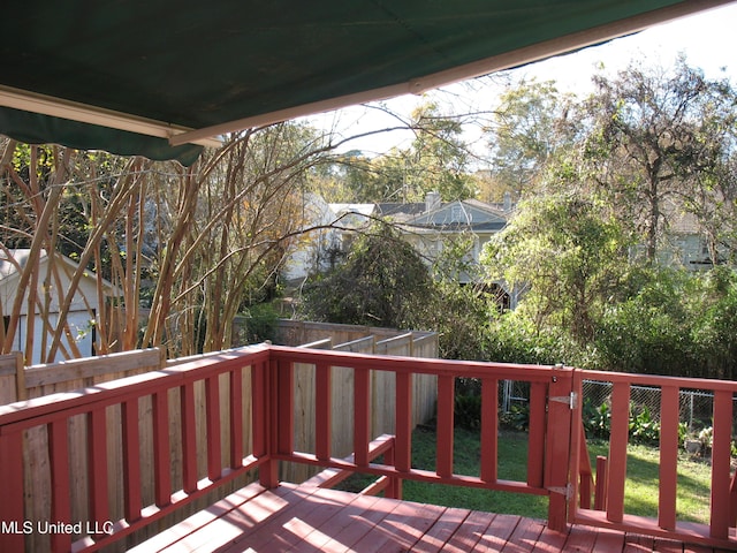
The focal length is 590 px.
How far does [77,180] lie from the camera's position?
6.22 metres

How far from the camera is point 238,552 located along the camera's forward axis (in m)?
2.41

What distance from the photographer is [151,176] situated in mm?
5625

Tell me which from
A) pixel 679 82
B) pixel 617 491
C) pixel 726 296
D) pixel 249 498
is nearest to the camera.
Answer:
pixel 617 491

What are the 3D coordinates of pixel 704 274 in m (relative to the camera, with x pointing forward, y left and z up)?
(8.27, -4.74, 0.02)

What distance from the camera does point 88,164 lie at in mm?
5367

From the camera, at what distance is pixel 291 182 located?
24.4ft

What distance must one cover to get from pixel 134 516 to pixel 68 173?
4.02m

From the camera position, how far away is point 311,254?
34.1 ft

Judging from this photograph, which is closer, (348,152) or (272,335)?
(348,152)

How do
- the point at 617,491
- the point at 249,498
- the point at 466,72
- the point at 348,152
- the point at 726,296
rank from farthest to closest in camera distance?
the point at 726,296 > the point at 348,152 > the point at 249,498 > the point at 617,491 > the point at 466,72

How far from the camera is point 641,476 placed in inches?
236

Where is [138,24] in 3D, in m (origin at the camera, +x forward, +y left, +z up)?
(1.46, 0.57, 0.63)

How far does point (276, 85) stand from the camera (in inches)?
80.3

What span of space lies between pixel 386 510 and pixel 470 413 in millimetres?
4956

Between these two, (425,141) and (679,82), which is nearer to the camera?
(425,141)

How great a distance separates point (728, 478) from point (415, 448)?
4.31m

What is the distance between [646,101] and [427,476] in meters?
9.02

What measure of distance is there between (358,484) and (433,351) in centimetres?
226

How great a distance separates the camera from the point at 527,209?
339 inches

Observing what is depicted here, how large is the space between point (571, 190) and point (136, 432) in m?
7.67

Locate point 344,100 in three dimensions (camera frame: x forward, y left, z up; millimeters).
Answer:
(2109, 85, 633)

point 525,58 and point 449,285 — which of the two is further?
point 449,285
